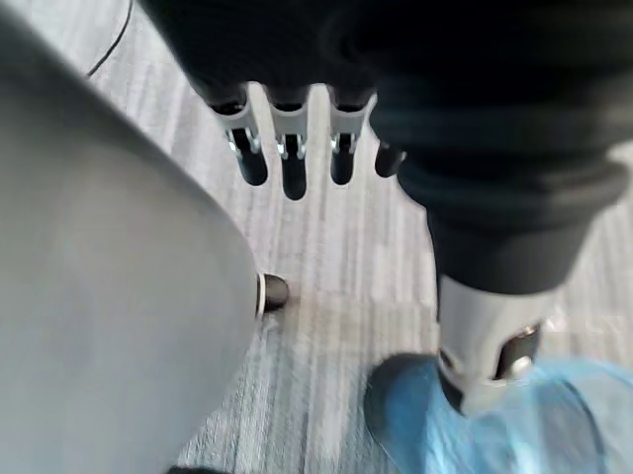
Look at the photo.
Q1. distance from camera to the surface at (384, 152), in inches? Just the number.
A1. 6.0

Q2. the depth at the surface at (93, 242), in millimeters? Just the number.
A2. 78

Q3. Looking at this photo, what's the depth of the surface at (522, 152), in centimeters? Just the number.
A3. 4.4

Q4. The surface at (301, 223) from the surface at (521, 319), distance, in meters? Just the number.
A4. 0.507

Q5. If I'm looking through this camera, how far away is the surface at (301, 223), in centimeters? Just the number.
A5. 55.4

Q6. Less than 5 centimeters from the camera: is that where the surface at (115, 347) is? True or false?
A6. false

